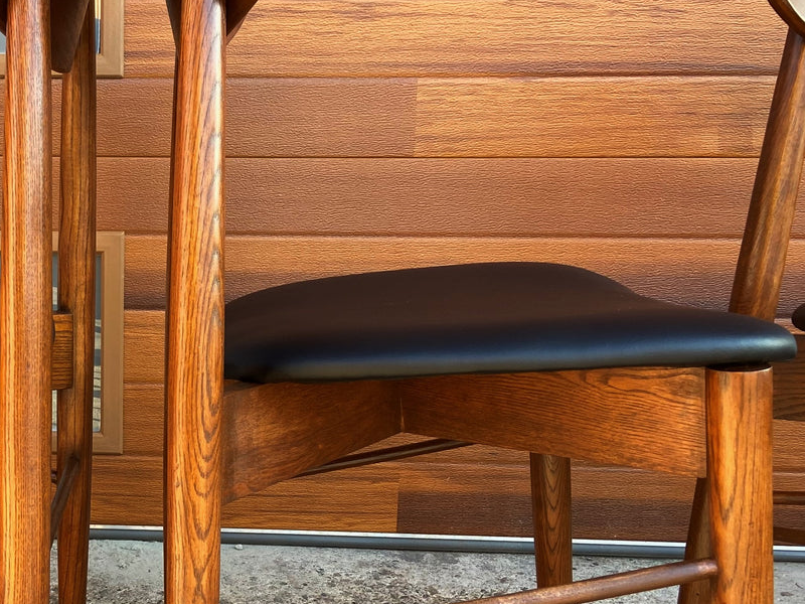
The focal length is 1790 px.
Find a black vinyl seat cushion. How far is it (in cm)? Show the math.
Pixel: (477, 325)
Endpoints: (224, 325), (791, 338)
Size in the image = √((791 - 224)² + (338 - 325)²) = 567 px
Real size ≈ 39.0 cm
Distance = focal length × real size / size in the image = 1790 × 39.0 / 567 = 123.1 cm
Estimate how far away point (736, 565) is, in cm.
125.7
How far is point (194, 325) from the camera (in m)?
1.216
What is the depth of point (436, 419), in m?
1.340
